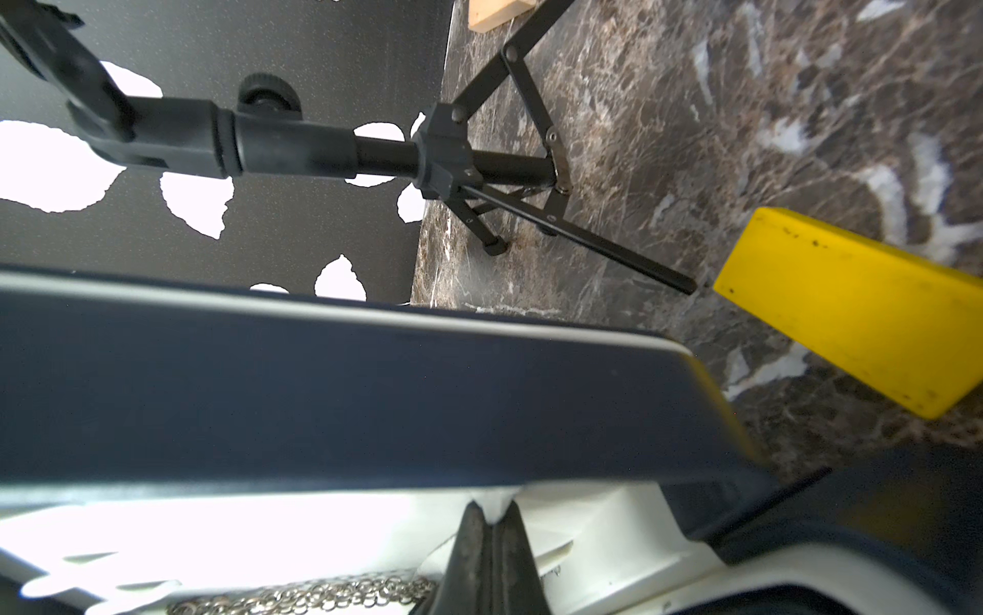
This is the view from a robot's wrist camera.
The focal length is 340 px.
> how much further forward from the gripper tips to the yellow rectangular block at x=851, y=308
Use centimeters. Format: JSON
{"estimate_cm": 2.1}
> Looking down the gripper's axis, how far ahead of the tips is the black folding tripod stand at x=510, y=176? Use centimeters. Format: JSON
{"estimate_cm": 12.4}
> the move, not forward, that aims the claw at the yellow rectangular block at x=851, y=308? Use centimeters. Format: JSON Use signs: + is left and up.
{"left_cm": -9.7, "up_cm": 4.9}
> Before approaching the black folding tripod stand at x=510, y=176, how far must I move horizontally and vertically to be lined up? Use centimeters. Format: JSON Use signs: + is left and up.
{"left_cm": -1.0, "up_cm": 6.9}
